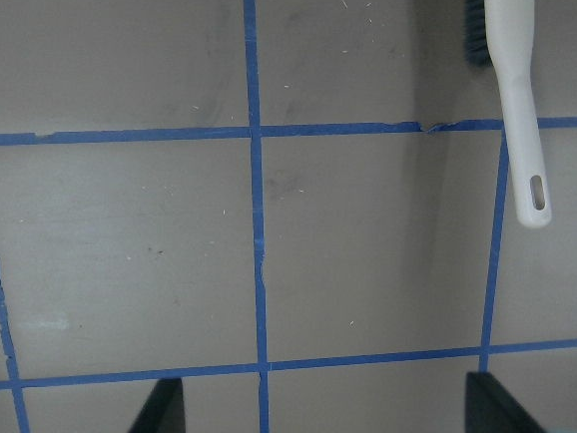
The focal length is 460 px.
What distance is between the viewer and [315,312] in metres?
0.465

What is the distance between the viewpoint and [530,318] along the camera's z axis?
49.2 cm

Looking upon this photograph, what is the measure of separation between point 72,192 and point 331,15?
0.275m

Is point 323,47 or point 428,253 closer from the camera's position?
point 323,47

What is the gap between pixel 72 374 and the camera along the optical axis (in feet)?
1.494

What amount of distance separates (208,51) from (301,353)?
304 millimetres

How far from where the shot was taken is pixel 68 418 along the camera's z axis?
467mm

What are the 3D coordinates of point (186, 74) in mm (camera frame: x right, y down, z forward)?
(-88, -122, 397)

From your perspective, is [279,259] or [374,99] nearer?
[374,99]

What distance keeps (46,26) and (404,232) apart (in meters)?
0.364

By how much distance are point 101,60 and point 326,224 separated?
0.245m

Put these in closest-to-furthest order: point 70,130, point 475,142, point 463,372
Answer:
point 70,130, point 475,142, point 463,372

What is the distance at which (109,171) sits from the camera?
41.1 cm

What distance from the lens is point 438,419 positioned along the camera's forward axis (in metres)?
0.513

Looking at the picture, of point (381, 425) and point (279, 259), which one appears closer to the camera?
point (279, 259)

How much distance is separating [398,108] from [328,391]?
29.8 centimetres

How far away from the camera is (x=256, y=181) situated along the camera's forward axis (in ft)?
1.397

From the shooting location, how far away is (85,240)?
42.4 cm

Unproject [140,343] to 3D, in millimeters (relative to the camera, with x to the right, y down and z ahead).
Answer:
(-146, 125, 455)

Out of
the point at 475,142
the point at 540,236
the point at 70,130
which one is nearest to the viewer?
the point at 70,130

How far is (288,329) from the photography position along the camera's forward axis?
0.467 meters

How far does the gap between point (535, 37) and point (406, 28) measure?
0.395 feet

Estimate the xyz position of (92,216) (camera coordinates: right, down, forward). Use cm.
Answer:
(-17.8, 0.0, 41.9)
